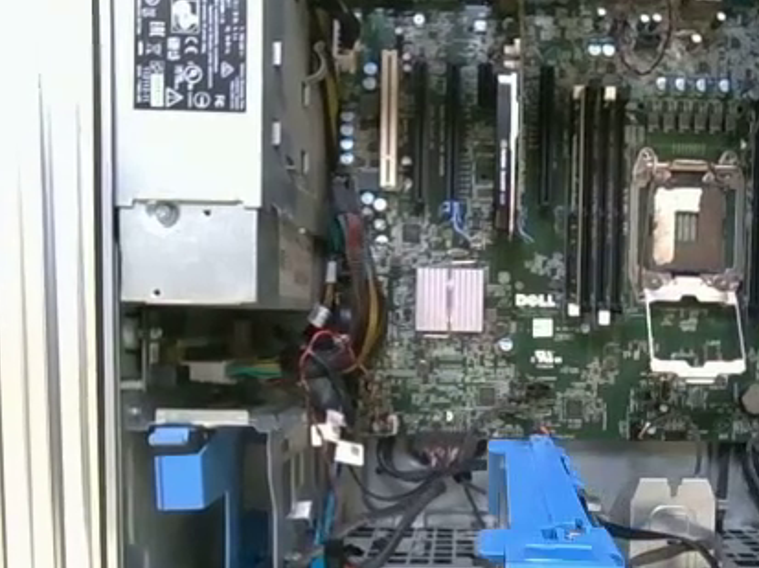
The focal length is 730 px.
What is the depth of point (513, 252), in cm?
48.8
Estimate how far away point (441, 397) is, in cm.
49.5
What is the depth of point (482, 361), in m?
0.49
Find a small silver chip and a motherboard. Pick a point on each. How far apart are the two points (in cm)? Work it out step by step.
Small silver chip: pixel (449, 293), depth ≈ 48.3 cm
Motherboard: pixel (555, 166), depth ≈ 48.3 cm
Offset across the image ≈ 11.0 cm
Depth offset = 48.3 - 48.3 = 0.0 cm
Distance = √(offset across the image² + depth offset²) = √(11.0² + 0.0²) = 11.0 cm
